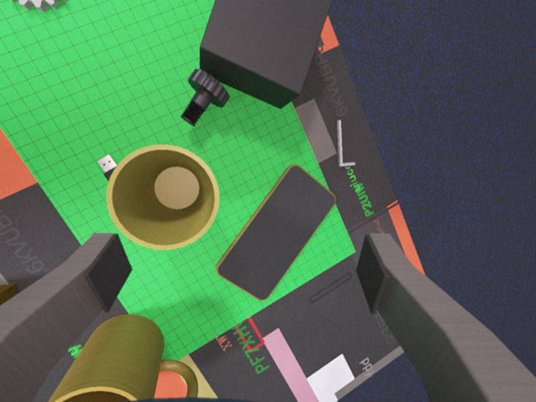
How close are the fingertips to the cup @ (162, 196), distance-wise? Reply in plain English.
Looks like 166 mm.
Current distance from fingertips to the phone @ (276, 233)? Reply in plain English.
It's 167 mm.
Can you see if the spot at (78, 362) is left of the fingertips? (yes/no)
yes
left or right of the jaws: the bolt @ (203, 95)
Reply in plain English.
I'd say left.
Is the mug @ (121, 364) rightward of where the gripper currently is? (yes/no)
no
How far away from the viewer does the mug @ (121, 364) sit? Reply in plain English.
Roughly 203 mm.
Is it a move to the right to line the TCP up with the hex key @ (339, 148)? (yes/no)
yes
